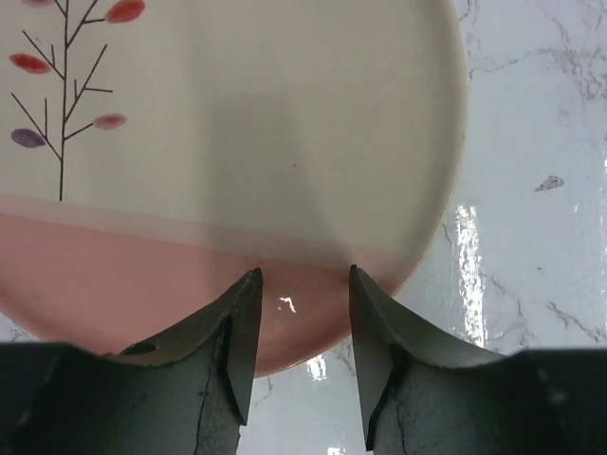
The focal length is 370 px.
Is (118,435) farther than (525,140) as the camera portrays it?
No

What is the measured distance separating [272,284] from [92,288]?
0.08 metres

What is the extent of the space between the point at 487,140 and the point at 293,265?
0.09 metres

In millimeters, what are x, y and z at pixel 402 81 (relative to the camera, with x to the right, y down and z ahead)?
(35, -55, 138)

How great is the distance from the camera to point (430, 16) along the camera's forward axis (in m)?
0.13

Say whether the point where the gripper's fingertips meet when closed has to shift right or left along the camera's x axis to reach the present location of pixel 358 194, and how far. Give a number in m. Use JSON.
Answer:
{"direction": "right", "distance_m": 0.022}

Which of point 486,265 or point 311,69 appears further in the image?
point 486,265

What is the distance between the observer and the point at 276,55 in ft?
0.45

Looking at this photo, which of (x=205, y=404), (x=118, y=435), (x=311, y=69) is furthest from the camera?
(x=311, y=69)

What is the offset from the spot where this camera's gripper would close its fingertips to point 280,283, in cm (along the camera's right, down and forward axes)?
(-1.1, 0.5, 1.0)

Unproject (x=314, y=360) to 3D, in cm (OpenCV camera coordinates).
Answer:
(0.3, 6.1, 17.3)

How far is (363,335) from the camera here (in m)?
0.10

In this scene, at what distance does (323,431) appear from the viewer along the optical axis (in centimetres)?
18.2

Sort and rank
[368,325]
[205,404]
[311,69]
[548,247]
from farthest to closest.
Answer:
[548,247]
[311,69]
[368,325]
[205,404]

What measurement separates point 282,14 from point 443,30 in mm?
60

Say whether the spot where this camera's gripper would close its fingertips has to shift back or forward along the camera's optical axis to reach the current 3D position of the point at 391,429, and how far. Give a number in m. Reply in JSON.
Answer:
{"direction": "back", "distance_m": 0.076}

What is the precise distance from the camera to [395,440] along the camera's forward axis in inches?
2.88

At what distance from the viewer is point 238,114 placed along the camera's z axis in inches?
5.57

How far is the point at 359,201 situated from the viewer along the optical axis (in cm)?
15.0

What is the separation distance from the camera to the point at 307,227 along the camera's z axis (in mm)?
152

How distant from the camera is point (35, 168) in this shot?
0.483ft

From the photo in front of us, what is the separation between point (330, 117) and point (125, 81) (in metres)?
0.08

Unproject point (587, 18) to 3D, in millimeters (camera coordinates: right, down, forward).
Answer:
(103, -78, 136)

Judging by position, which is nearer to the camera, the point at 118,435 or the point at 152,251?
the point at 118,435

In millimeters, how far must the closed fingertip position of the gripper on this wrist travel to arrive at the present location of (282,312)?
25
